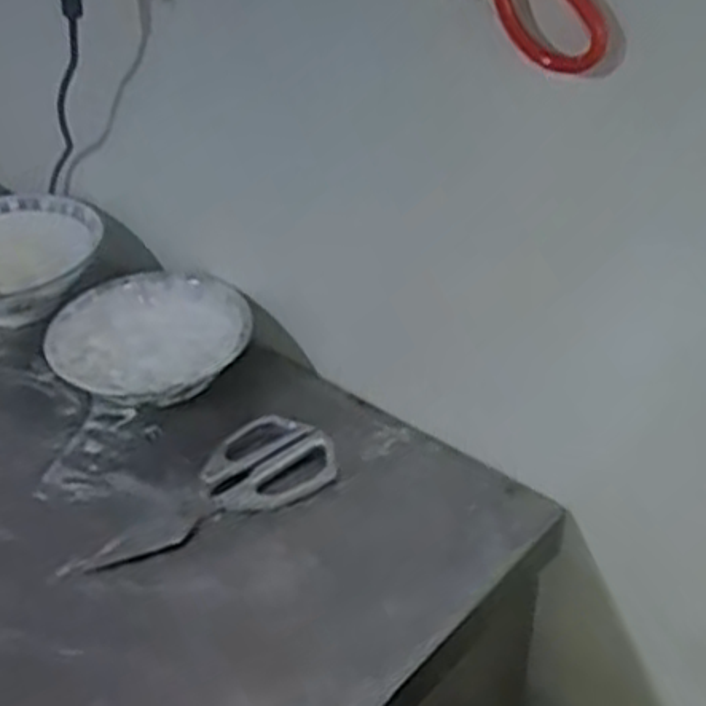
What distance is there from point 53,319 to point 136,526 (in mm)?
244

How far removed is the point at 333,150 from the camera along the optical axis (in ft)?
3.472

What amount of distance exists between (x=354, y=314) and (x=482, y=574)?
407 mm

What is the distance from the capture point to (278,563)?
0.777 m

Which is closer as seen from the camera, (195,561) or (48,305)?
(195,561)

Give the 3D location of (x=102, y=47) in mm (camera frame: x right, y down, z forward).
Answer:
(-221, -270, 916)

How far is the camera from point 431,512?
32.05 inches

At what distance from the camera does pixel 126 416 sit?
35.46 inches

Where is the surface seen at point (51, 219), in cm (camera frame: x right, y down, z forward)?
(-31.0, -13.8, 106.5)

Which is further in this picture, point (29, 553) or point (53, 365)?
point (53, 365)

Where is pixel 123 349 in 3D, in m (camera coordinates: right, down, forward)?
(-0.214, -0.003, 0.969)

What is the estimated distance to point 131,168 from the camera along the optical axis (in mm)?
1018

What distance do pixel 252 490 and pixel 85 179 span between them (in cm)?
39.8

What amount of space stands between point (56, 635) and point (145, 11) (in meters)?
0.527

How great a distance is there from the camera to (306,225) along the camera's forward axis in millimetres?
1084

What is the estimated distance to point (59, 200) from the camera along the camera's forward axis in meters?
1.060

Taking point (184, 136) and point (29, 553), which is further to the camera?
point (184, 136)

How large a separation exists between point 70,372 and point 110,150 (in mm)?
241

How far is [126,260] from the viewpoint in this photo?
100.5 centimetres

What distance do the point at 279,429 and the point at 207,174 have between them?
310mm

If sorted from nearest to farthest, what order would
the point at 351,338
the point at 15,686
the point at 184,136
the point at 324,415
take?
the point at 15,686 < the point at 324,415 < the point at 184,136 < the point at 351,338

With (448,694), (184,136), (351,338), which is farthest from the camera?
(351,338)

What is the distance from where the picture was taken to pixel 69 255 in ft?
3.296
